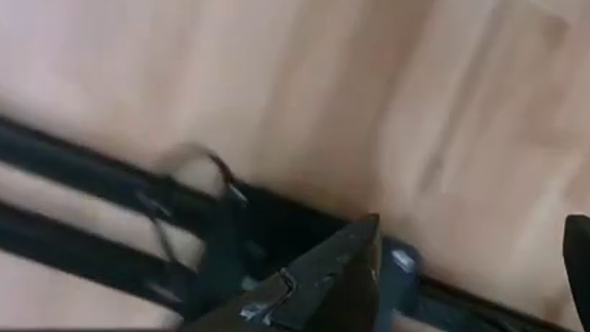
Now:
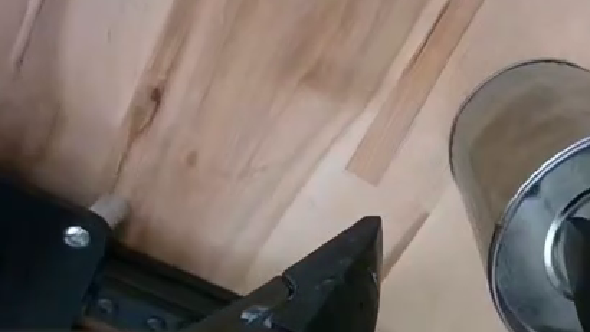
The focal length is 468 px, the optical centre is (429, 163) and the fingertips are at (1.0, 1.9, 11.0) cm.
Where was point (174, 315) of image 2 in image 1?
[462, 315]
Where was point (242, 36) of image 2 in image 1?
[494, 118]
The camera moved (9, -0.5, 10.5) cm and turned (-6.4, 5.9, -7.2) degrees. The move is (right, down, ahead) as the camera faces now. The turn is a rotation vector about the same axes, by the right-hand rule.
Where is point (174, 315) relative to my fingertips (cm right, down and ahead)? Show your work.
Same point in image 1: (462, 315)
Lens distortion: small
With the camera's turn undone = (462, 315) rotated by (6.4, -5.9, 7.2) degrees = (398, 259)
Disparity in x = 398 - 174 = 224 px
Pixels from centre = 398 - 429 = -31 px
Depth = (focal length * move right - pixels from centre * move ahead) / disparity = (468 * 9 - (-31) * 10.5) / 224 = (4212 - (-325.5)) / 224 = 4537.5 / 224 = 20.3 cm
Right of the camera: about -11.2 cm
Down from the camera: about 6.7 cm
Offset = (right, down, depth) - fingertips = (-11.2, 6.7, 20.3) - (1.0, 1.9, 11.0) = (-12.2, 4.8, 9.3) cm
If I closed now, would that point be between the fingertips? no
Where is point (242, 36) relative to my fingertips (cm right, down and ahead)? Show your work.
Same point in image 1: (494, 118)
Lens distortion: small
With the camera's turn undone = (494, 118) rotated by (6.4, -5.9, 7.2) degrees = (455, 71)
Disparity in x = 455 - 242 = 213 px
Pixels from centre = 455 - 429 = 26 px
Depth = (focal length * move right - pixels from centre * move ahead) / disparity = (468 * 9 - 26 * 10.5) / 213 = (4212 - 273) / 213 = 3939 / 213 = 18.5 cm
Right of the camera = (x - centre x) * depth / focal length = (242 - 429) * 18.5 / 468 = -7.4 cm
Down from the camera = (y - centre y) * depth / focal length = (36 - 163) * 18.5 / 468 = -5.0 cm
Offset = (right, down, depth) - fingertips = (-7.4, -5.0, 18.5) - (1.0, 1.9, 11.0) = (-8.4, -6.9, 7.5) cm
If I closed now, would that point be between the fingertips? no
